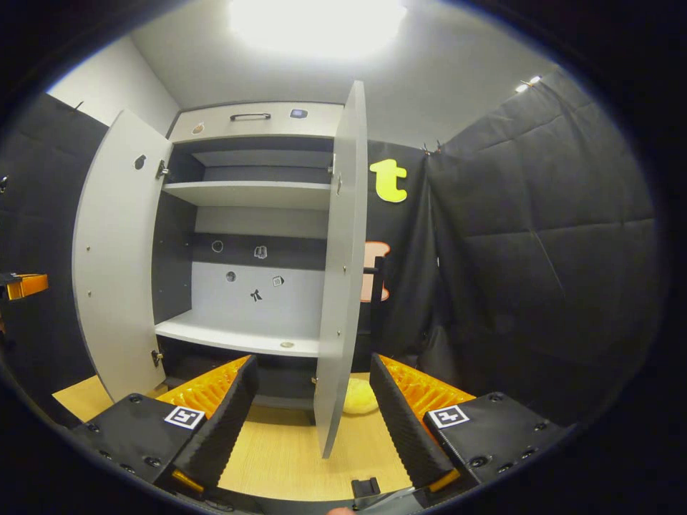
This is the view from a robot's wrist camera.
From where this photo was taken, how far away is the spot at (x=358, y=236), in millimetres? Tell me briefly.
The spot at (x=358, y=236) sits 253 mm from the camera.

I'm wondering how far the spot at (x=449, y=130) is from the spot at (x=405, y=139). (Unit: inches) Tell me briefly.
distance from the spot at (x=405, y=139) to the spot at (x=449, y=130) is roughly 11.9 in

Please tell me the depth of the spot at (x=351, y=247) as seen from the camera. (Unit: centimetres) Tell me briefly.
Measured from the camera, the spot at (x=351, y=247) is 26.0 cm away.

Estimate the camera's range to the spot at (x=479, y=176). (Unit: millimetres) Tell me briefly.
Seen from the camera, the spot at (x=479, y=176) lies at a depth of 738 mm.

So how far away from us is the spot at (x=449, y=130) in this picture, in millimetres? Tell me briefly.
The distance from the camera to the spot at (x=449, y=130) is 1091 mm.

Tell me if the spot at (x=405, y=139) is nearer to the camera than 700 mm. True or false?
False.

